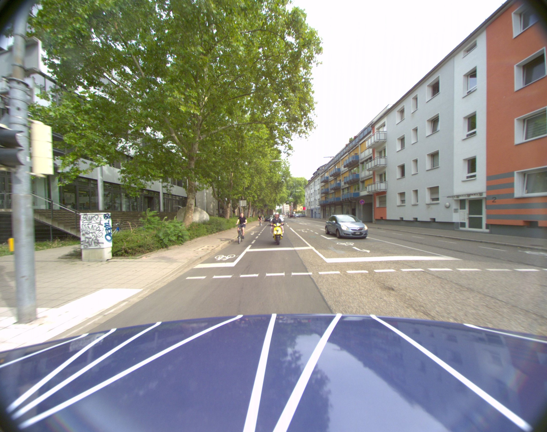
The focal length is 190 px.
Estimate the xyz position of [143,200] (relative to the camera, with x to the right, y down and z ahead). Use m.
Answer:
(-17.83, -2.37, 26.09)

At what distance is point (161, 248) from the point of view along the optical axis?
27.1 ft

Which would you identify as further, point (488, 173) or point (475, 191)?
point (475, 191)

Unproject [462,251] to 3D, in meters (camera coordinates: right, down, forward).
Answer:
(7.83, 1.38, 7.99)

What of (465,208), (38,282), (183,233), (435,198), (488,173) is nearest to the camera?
(38,282)

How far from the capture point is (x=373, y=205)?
24027mm

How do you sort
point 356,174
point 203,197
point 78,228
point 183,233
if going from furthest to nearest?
point 203,197, point 356,174, point 183,233, point 78,228

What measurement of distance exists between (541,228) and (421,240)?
4.56 meters

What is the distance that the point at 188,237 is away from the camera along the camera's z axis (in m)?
10.8

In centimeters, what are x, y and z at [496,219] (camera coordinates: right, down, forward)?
(1256, 9, 1086)

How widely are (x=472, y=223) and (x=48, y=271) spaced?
69.5ft

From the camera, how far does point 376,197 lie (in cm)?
2358

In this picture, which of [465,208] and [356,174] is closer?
[465,208]

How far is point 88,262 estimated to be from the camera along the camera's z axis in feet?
20.6

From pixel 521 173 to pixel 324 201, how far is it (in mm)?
34881

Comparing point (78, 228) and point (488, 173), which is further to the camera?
point (488, 173)

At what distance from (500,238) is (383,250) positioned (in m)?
7.87

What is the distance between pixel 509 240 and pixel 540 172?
345 cm

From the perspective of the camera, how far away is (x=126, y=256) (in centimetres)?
678

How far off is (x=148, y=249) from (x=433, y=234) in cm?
1687

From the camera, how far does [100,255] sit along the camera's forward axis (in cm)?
632

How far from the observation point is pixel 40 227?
1161 cm

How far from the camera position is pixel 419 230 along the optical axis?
51.8 feet
